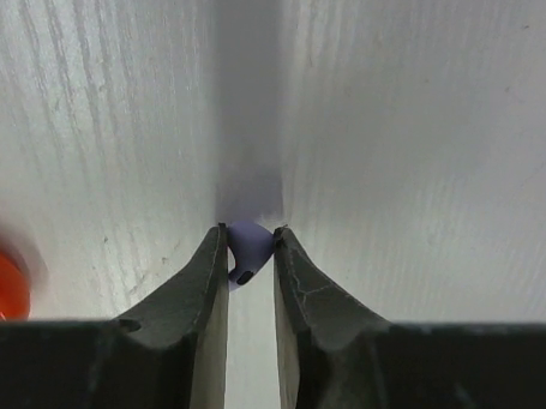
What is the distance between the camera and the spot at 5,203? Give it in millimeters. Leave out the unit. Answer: 138
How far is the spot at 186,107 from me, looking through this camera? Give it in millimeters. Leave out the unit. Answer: 126
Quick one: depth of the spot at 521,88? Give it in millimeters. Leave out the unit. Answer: 135
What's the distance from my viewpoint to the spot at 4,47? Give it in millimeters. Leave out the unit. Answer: 111
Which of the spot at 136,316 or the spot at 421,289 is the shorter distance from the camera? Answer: spot at 136,316
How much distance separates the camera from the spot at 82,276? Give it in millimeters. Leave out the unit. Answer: 160
